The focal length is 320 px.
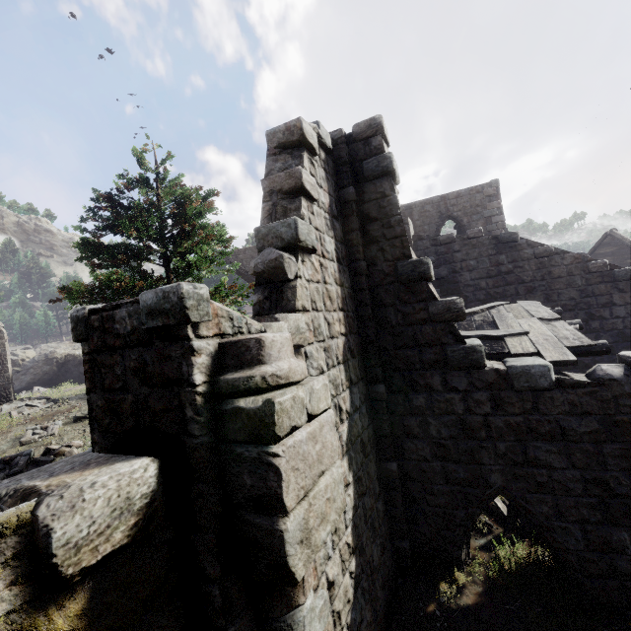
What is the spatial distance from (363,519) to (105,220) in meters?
12.4

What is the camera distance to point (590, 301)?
12.7m

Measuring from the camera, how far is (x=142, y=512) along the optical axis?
1934 millimetres

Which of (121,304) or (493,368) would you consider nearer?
(121,304)

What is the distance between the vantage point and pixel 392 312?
22.5 feet

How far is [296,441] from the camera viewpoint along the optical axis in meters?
2.29

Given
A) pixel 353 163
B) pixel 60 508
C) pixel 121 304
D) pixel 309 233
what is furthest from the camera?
pixel 353 163

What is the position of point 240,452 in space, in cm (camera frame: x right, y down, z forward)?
(-53, 96, 221)

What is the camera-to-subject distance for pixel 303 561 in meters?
2.15

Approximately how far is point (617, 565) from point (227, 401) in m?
7.52

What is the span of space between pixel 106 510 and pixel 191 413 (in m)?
0.67

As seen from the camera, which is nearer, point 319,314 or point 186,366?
point 186,366

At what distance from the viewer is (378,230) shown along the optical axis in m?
6.96

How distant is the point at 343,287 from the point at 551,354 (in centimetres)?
426

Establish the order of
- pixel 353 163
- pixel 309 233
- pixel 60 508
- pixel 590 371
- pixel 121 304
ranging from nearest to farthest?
pixel 60 508
pixel 121 304
pixel 309 233
pixel 590 371
pixel 353 163

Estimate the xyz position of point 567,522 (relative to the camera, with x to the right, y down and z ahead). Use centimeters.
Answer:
(448, 368, 562)

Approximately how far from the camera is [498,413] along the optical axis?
19.7 feet

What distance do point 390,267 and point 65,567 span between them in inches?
254

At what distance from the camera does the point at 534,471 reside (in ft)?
19.0

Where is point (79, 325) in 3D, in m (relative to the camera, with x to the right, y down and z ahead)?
(-2.02, 0.09, 2.70)

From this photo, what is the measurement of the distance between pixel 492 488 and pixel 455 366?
95.3 inches

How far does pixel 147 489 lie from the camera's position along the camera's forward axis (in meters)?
1.98

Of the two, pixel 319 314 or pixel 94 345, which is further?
pixel 319 314
